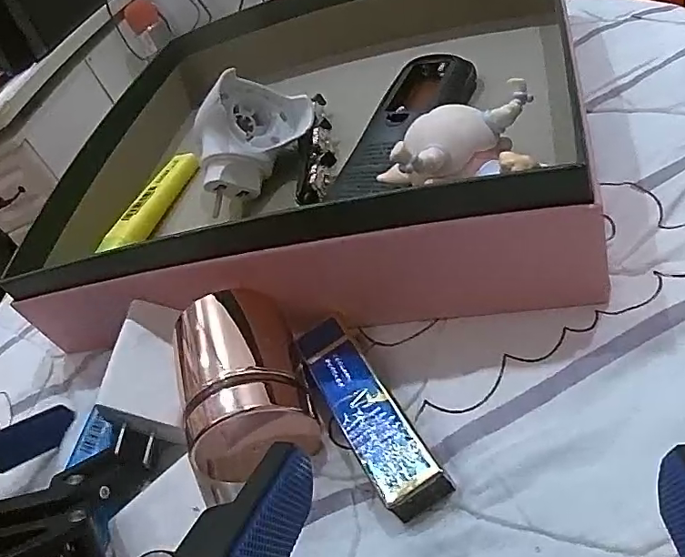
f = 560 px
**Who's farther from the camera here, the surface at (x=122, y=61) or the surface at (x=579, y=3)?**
The surface at (x=122, y=61)

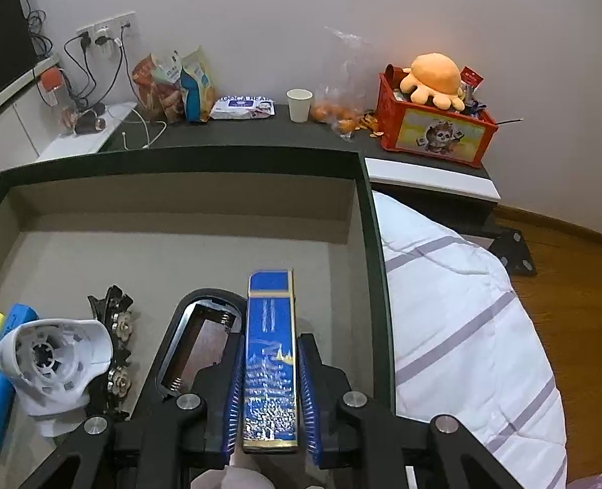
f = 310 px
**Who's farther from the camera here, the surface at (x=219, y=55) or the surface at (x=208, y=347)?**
The surface at (x=219, y=55)

